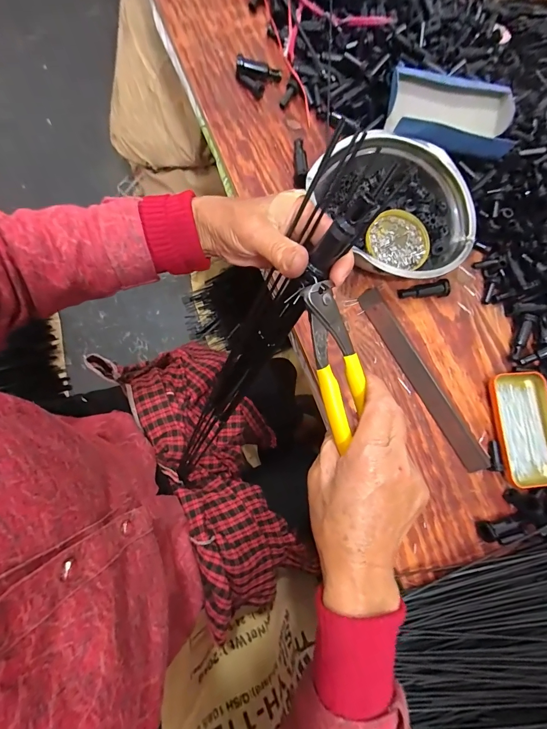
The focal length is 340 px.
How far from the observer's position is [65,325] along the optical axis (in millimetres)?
1171

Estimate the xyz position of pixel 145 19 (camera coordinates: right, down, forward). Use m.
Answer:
(-0.271, -0.732, 0.718)

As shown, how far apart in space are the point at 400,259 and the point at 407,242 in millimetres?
27

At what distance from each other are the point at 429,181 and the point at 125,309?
1033 mm

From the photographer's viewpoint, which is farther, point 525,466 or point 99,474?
point 525,466

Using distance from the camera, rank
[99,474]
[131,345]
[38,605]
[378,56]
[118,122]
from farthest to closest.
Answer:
1. [131,345]
2. [118,122]
3. [378,56]
4. [99,474]
5. [38,605]

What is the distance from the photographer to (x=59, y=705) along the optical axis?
16.5 cm

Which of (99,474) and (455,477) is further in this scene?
(455,477)

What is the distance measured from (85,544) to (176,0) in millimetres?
738

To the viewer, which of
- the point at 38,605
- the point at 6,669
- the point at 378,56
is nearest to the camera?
the point at 6,669

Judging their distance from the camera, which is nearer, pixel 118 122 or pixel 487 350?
pixel 487 350

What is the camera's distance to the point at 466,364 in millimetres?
466

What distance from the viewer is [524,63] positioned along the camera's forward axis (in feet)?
1.820

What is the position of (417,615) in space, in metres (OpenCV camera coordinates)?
(0.165, 0.287, 0.387)

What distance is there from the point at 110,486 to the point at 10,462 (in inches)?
5.27

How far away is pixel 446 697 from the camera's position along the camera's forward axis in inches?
14.59

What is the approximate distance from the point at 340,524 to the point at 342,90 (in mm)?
591

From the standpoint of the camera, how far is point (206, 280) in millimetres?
1221

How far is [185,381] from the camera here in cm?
56.4

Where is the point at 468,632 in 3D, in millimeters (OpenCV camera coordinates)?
(220, 302, 382)

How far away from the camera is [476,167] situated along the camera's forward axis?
1.576ft

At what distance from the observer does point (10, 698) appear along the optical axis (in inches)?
5.79

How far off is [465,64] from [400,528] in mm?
657
